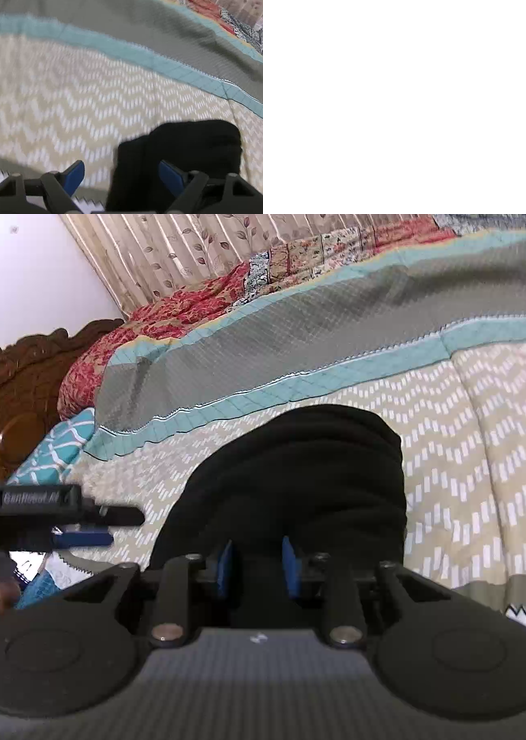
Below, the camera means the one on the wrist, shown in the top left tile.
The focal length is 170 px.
the surface at (136,1) depth from viewpoint (centimeters): 49.7
measured depth of the surface at (113,204) (centimeters): 16.7
camera depth of the surface at (124,146) (centimeters): 22.2
more remote of the surface at (246,67) and the surface at (241,4): surface at (241,4)
the surface at (245,65) camera range (centimeters): 57.7
